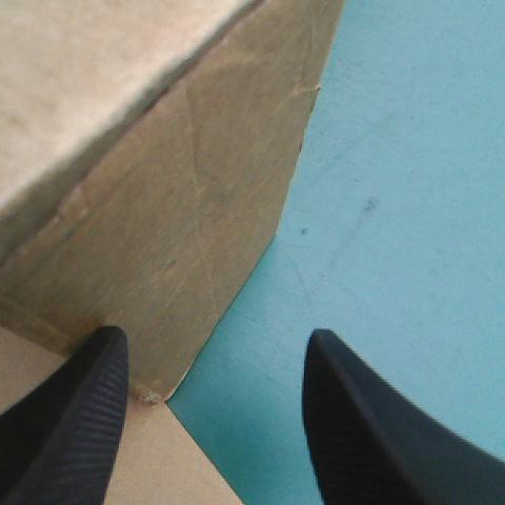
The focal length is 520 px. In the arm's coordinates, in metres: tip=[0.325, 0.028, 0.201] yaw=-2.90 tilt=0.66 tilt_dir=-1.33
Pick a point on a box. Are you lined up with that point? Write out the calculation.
Box: pixel (92, 155)
Spot straight below the gripper: (207, 375)
Offset right in the picture ≈ -0.021 m
Offset up in the picture ≈ 0.028 m
Picture right, in the arm's axes = (cos(yaw), sin(yaw)) = (cos(-2.90), sin(-2.90)) = (-0.971, -0.239)
Picture up, in the arm's axes = (-sin(yaw), cos(yaw)) = (0.239, -0.971)
Move = offset right · picture right + offset up · picture up = -0.021 · (-0.971, -0.239) + 0.028 · (0.239, -0.971) = (0.027, -0.022) m
Goal = tip + move = (0.325, 0.028) + (0.027, -0.022) = (0.352, 0.006) m
Distance to move = √(0.027² + (-0.022)²) = 0.035 m
Lined up (within 0.02 m)? 0.035 ≥ 0.02, so no
